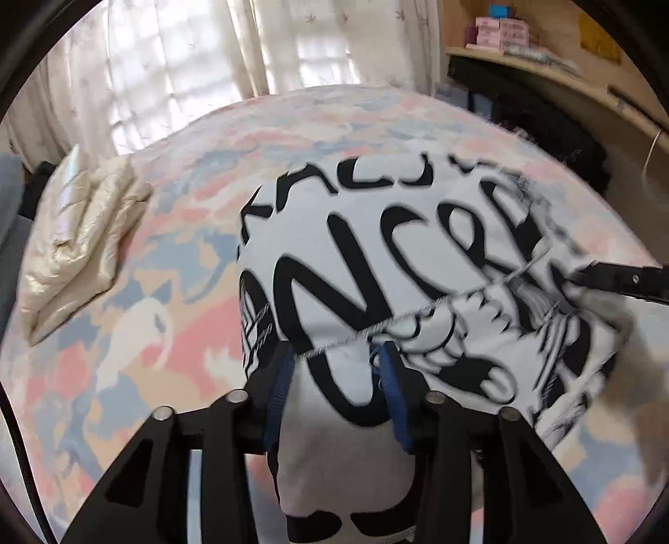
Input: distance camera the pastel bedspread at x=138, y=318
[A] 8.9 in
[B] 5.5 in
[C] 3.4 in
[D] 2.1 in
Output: [A]
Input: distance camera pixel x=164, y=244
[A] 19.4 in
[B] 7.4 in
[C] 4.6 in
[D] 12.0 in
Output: [D]
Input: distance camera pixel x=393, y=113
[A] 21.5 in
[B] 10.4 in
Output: [A]
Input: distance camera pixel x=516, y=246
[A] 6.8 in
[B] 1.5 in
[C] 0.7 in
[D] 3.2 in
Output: [A]
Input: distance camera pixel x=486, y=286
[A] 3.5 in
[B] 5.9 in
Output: [B]
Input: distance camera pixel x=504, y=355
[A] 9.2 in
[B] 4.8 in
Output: [B]
